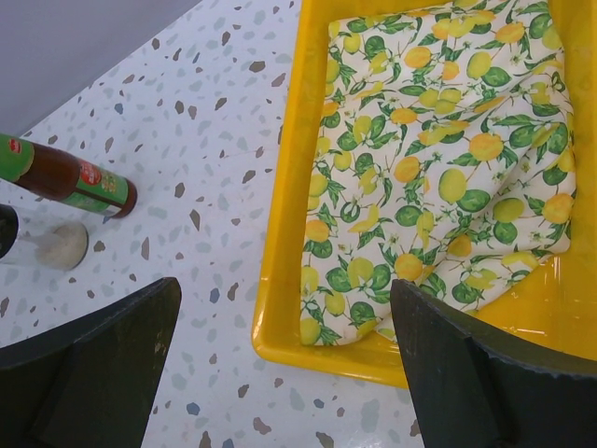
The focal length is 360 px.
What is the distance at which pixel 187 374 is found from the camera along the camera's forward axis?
1.229ft

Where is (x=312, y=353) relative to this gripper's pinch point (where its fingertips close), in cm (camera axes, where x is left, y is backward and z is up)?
(-1.4, -13.8, -7.5)

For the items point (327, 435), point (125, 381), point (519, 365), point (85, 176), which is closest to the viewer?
point (519, 365)

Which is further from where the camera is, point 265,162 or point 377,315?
point 265,162

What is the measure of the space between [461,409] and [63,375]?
0.088 m

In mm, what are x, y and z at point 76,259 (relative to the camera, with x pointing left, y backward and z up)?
(284, -450, -40)

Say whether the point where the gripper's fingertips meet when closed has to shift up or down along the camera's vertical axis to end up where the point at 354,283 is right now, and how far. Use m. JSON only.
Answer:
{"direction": "down", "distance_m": 0.022}

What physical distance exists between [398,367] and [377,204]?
12.9 cm

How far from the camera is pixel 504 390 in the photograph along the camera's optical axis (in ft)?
0.222

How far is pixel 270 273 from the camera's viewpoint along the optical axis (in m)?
0.300

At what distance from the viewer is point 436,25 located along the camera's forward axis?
13.34 inches

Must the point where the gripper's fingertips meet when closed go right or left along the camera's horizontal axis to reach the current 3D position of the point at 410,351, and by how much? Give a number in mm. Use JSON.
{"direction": "right", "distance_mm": 44}

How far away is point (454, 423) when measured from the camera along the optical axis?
0.290ft

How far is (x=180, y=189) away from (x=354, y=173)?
217 mm

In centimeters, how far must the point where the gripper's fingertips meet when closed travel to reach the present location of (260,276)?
15.8

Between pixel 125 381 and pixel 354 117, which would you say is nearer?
pixel 125 381

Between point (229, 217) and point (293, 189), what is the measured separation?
0.351ft

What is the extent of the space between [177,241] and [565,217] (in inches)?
14.57

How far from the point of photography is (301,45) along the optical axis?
1.123 feet

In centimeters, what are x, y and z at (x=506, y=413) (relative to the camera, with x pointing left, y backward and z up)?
(-3.8, -6.7, -3.5)

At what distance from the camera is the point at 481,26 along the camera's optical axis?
1.058 feet

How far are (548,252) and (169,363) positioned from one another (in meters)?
0.373

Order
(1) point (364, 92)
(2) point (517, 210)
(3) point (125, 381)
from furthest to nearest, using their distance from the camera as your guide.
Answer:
(1) point (364, 92) → (2) point (517, 210) → (3) point (125, 381)

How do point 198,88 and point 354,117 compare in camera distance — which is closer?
point 354,117

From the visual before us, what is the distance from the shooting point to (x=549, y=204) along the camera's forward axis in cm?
27.1

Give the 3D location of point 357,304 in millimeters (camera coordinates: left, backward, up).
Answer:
(-43, -295, -63)

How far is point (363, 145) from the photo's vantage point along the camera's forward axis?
0.331 meters
